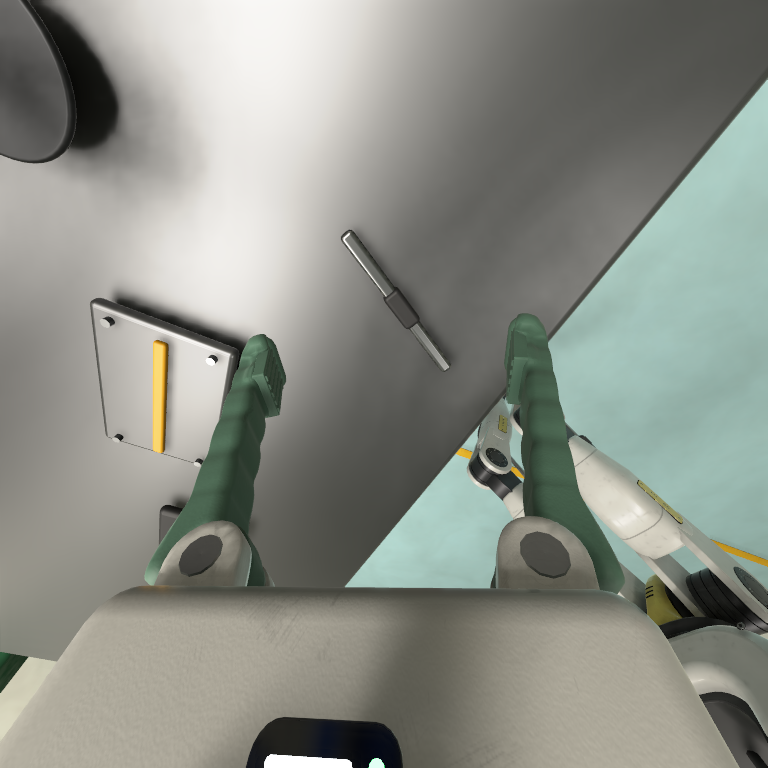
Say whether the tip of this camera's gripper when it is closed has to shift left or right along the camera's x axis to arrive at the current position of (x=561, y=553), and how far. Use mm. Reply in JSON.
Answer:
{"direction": "right", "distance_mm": 33}

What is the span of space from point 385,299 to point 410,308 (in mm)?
23

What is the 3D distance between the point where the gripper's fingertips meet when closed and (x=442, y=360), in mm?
125

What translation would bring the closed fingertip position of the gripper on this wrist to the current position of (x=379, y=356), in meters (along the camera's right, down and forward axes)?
(-0.008, -0.008, 0.129)

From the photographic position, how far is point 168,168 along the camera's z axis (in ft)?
0.74

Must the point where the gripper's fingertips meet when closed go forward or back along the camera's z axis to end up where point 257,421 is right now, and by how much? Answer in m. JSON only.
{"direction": "back", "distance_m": 0.042}

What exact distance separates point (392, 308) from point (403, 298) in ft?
0.04

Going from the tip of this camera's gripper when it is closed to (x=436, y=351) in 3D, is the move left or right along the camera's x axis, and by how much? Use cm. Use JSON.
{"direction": "right", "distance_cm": 4.5}

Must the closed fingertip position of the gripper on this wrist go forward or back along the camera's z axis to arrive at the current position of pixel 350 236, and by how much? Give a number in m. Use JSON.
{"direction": "forward", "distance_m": 0.060}

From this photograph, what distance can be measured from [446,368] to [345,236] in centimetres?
14.4

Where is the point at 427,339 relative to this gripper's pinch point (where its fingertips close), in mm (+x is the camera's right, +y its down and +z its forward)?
(36, -21, 103)

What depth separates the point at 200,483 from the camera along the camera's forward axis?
0.308 ft

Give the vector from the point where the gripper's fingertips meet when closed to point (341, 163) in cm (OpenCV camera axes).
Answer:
(-3.3, -13.6, 4.3)

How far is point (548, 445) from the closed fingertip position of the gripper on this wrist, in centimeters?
10.2

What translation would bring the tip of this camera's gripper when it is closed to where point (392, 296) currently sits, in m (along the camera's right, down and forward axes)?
(0.004, -0.053, 0.081)

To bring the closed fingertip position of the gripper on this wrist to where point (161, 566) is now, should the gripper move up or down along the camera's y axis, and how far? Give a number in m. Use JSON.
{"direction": "down", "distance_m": 0.063}

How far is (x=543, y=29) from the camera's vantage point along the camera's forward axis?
17.9 cm

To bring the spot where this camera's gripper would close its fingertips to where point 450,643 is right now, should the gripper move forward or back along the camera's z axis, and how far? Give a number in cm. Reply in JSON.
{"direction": "back", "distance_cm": 13.0}

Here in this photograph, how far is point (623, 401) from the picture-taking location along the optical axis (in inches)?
52.70

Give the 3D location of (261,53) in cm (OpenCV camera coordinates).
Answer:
(-7.5, -20.2, 19.0)
